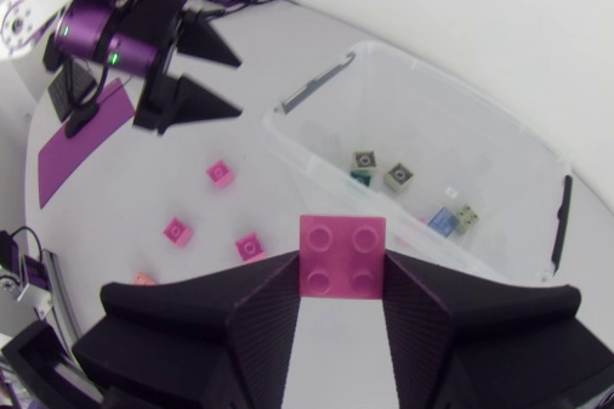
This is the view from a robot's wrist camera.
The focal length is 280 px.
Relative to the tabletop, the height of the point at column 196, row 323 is 11.9 inches.
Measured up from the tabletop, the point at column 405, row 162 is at 0.9 inches.
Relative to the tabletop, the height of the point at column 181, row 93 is 8.7 inches.
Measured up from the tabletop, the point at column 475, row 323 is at 12.0 inches.
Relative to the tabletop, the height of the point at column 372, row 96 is 4.2 inches.
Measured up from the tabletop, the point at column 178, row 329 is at 11.9 inches.
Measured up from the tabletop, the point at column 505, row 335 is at 11.9 inches.
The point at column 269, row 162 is 0.0 inches above the tabletop.
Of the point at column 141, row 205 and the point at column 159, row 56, the point at column 159, row 56 is higher.
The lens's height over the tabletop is 13.7 inches.
